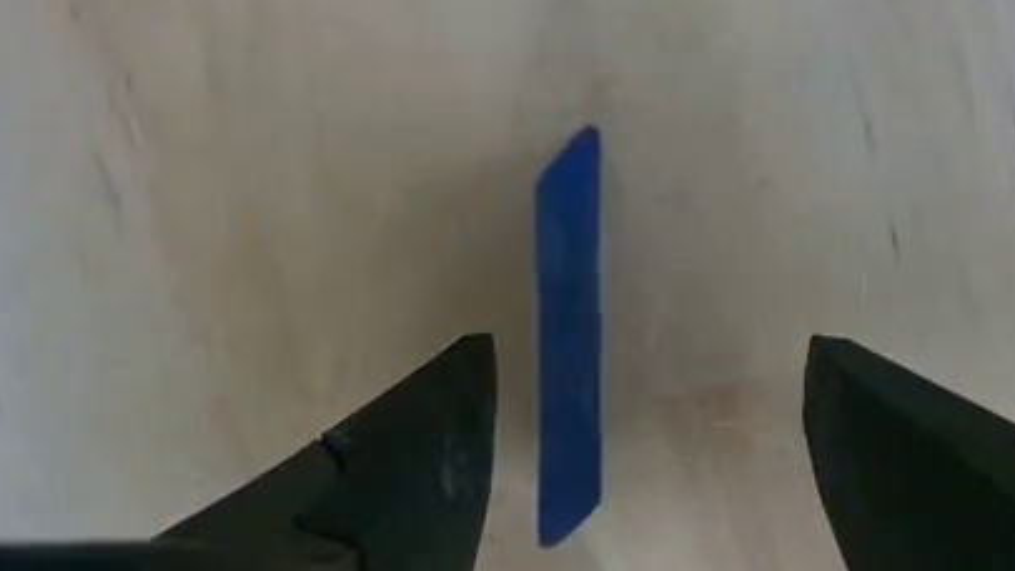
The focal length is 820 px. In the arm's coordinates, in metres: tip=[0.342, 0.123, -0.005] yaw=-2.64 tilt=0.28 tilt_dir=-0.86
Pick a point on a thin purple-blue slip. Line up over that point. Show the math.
Thin purple-blue slip: pixel (572, 179)
Going straight down, the gripper lands at: (663, 368)
Error right in the image ≈ -0.012 m
Error up in the image ≈ 0.026 m
Image right, in the arm's axes = (cos(yaw), sin(yaw)) = (cos(-2.64), sin(-2.64)) = (-0.877, -0.481)
Image up, in the arm's axes = (-sin(yaw), cos(yaw)) = (0.481, -0.877)
Move = error right * image right + error up * image up = -0.012 * (-0.877, -0.481) + 0.026 * (0.481, -0.877) = (0.023, -0.017) m
Target = tip + move = (0.342, 0.123) + (0.023, -0.017) = (0.365, 0.106) m
Distance to move = sqrt(0.023^2 + (-0.017)^2) = 0.029 m
Lined up before the move (within 0.02 m)? 0.029 >= 0.02, so no
